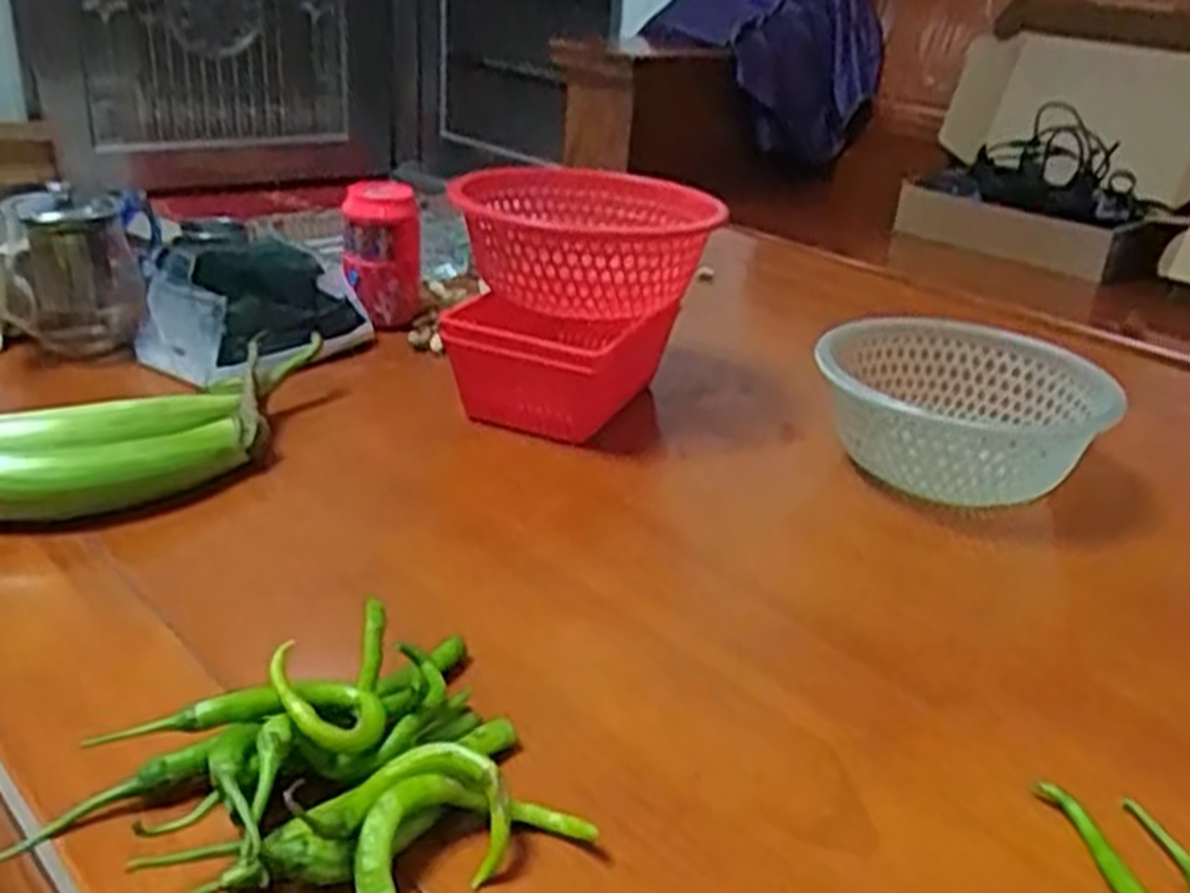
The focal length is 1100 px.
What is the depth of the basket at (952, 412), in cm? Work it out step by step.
Opposite edges: (813, 351), (1127, 408)
True size ≈ 20.2 cm
Size in the image = sqrt((1127 - 813)^2 + (408 - 351)^2) = 319 px
Distance from the camera = focal length * true size / size in the image = 1100 * 20.2 / 319 = 69.7 cm
